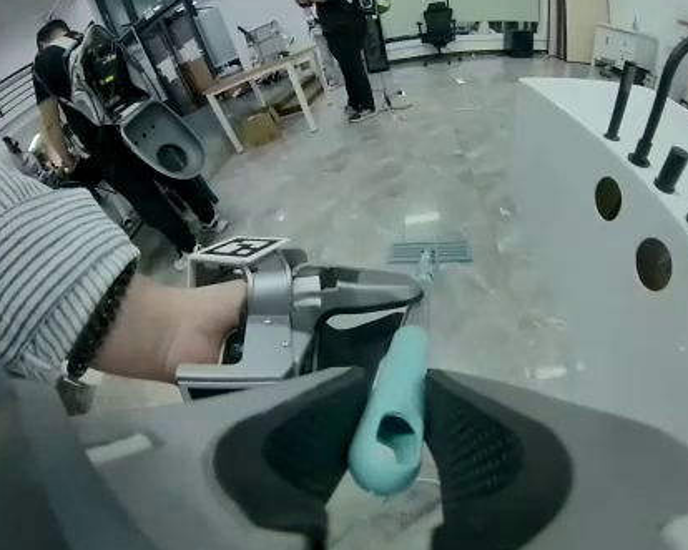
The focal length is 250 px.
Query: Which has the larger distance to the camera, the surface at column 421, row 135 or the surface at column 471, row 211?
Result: The surface at column 421, row 135.
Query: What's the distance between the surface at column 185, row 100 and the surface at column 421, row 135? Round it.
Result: 6.5 m.
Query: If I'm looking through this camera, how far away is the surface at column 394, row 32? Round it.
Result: 3.3 m.
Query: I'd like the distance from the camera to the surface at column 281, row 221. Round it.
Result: 1.5 m.
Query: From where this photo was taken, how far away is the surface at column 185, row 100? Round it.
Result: 5.0 m.
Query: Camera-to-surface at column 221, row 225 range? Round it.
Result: 1.6 m.
